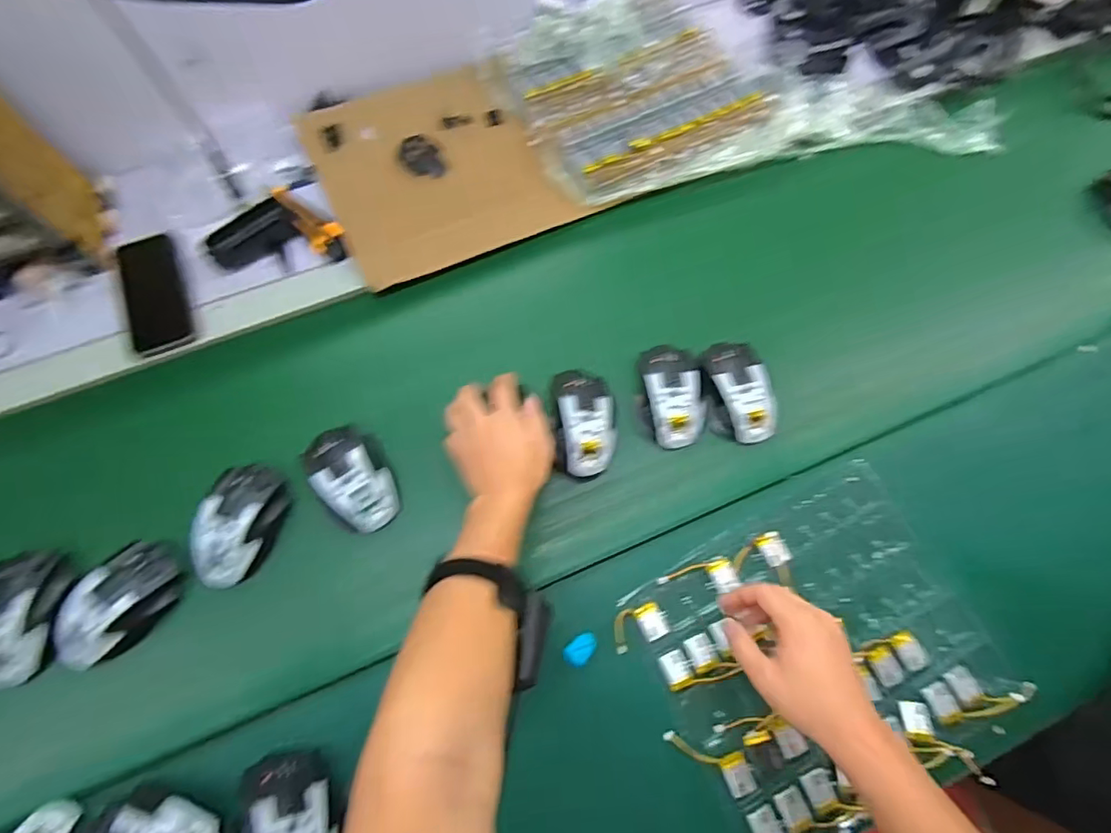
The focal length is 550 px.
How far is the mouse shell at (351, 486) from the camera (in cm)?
57.0
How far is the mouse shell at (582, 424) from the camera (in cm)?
57.3
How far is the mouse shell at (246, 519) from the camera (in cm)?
55.2
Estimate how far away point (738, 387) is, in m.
0.58
